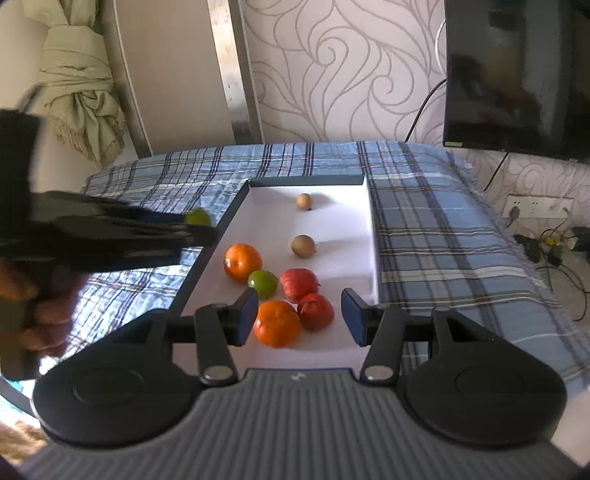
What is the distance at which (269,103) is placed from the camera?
640 mm

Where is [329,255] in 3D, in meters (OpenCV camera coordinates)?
(0.033, 0.031, 0.301)

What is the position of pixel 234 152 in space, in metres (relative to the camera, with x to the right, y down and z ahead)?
(-0.136, -0.155, 0.549)

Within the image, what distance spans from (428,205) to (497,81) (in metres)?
0.396

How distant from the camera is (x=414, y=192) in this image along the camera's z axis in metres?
0.386

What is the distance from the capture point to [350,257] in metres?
0.294

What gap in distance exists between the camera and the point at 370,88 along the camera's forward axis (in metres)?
0.580

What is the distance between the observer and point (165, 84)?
0.580m

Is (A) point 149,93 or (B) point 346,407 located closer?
(B) point 346,407

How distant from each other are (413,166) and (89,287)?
55.2 cm

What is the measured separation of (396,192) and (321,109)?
0.349 metres

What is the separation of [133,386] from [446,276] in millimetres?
282

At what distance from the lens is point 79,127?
0.505 metres

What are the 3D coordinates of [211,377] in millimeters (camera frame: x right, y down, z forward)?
(-20, 34, 54)

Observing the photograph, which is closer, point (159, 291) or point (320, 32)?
point (159, 291)

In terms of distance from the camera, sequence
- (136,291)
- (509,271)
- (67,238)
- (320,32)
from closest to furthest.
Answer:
(67,238), (509,271), (136,291), (320,32)

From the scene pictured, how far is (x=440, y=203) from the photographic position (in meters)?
0.358

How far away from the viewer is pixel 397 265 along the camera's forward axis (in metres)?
0.278

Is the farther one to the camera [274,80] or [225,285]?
[274,80]

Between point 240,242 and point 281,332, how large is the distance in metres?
0.162

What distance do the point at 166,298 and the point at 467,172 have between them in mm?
556

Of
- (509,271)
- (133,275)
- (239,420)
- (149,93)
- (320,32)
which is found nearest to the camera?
(239,420)

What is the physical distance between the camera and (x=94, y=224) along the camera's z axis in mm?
114
